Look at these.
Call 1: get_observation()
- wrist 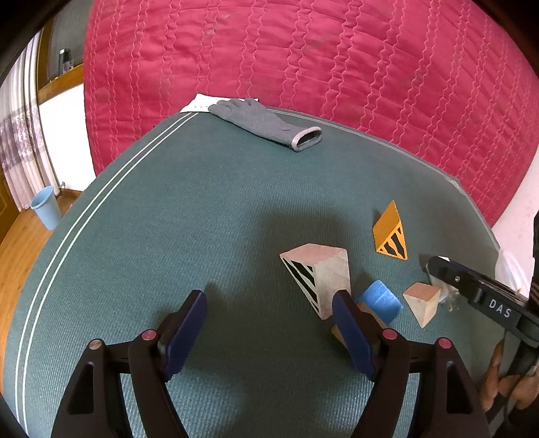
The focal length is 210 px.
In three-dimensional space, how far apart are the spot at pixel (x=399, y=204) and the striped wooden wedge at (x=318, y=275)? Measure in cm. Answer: 19.9 centimetres.
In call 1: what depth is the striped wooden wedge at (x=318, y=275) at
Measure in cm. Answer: 12.1 centimetres.
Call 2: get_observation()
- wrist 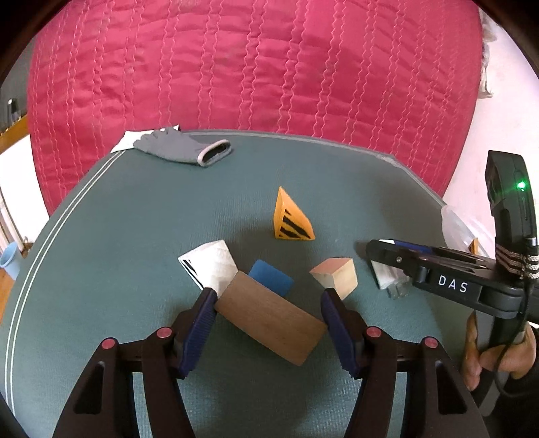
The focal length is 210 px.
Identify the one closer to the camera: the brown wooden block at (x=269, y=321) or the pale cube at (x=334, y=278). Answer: The brown wooden block.
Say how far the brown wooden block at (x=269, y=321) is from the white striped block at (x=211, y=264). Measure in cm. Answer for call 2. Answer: 6.1 centimetres.
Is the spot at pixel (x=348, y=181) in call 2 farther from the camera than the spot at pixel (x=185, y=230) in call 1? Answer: Yep.
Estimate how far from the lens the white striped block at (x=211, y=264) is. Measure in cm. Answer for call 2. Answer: 14.0 centimetres.
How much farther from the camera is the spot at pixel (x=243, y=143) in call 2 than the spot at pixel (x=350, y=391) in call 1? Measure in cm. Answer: 28.9 centimetres.
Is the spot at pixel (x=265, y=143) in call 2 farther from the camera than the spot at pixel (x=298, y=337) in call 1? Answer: Yep.
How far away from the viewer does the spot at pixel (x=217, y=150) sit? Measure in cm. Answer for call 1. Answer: 24.0 centimetres.
